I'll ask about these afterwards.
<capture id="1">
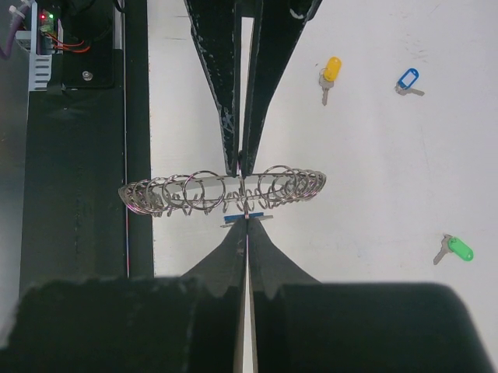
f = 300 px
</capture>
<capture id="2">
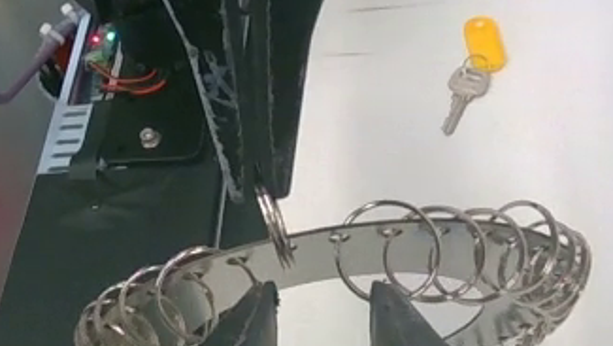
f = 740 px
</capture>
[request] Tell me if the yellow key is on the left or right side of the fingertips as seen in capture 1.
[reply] right
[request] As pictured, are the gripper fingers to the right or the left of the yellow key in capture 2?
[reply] left
